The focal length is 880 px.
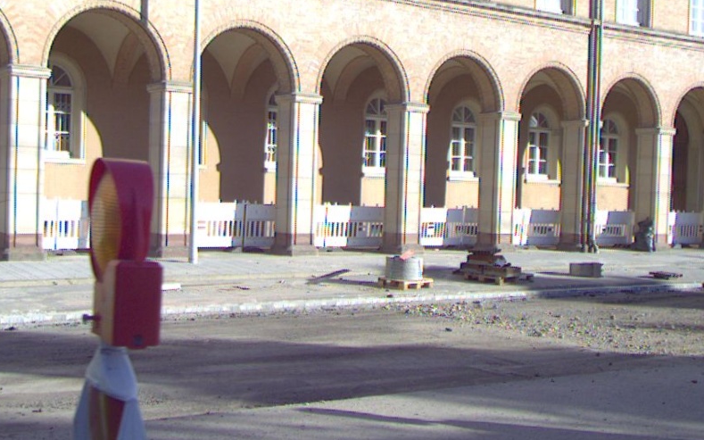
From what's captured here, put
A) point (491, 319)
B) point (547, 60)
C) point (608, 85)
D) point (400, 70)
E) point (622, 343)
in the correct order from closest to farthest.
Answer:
point (622, 343) < point (491, 319) < point (400, 70) < point (547, 60) < point (608, 85)

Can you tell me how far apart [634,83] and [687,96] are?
6.93m

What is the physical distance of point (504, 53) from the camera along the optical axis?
74.5 ft

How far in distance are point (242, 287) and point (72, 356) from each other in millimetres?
5093

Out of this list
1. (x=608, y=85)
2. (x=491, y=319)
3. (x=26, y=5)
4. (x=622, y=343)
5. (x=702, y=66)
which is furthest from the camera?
(x=608, y=85)

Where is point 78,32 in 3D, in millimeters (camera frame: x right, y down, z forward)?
(-6115, -4031, 19023)

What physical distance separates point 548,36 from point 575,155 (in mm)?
3219

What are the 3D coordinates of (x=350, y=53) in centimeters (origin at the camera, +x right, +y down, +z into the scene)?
(-10, -409, 2265)

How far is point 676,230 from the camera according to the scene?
28595mm

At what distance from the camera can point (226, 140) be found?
70.8 ft

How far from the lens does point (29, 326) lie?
1045cm

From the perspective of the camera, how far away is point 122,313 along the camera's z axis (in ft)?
38.5

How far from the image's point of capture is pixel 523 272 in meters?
17.7

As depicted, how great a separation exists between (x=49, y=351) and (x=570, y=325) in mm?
7004

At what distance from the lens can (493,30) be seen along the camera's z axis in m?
22.4

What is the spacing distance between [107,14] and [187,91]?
2.93 metres

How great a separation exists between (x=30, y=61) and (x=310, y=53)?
623 centimetres

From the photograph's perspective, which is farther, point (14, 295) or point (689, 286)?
point (689, 286)

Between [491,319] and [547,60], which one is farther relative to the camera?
[547,60]

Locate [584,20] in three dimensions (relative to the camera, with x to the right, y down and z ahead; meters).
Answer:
(6.11, -5.11, 24.34)

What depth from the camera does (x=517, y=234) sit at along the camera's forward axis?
81.1 ft

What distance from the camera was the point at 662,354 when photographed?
1027 centimetres
